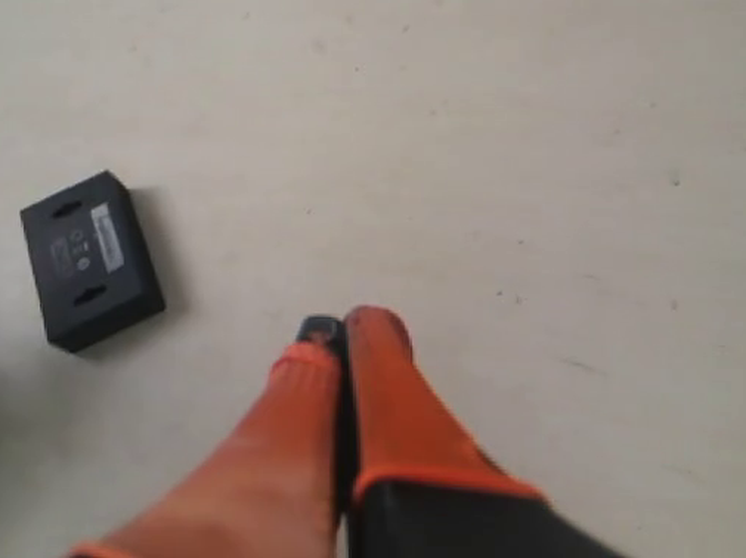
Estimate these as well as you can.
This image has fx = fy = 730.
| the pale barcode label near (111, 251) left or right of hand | left |
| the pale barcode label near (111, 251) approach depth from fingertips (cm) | 23.9 |
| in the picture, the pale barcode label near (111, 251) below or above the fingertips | above |
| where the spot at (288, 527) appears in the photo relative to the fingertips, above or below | below |
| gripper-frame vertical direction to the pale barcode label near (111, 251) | down |
